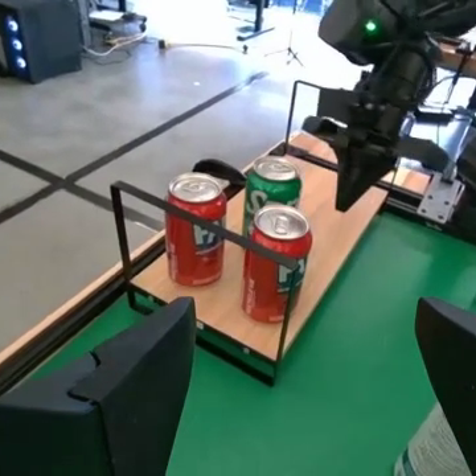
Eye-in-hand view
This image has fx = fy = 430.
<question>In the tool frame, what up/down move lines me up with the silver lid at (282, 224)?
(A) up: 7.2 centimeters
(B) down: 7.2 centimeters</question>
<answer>(B) down: 7.2 centimeters</answer>
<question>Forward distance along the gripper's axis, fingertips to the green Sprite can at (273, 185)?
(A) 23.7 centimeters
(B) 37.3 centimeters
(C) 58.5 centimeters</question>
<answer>(B) 37.3 centimeters</answer>
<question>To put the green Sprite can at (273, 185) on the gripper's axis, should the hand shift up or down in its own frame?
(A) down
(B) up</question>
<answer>(A) down</answer>
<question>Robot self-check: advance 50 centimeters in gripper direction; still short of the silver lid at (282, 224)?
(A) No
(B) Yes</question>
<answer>(A) No</answer>
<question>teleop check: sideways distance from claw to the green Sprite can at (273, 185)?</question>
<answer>Left: 0.5 centimeters.</answer>
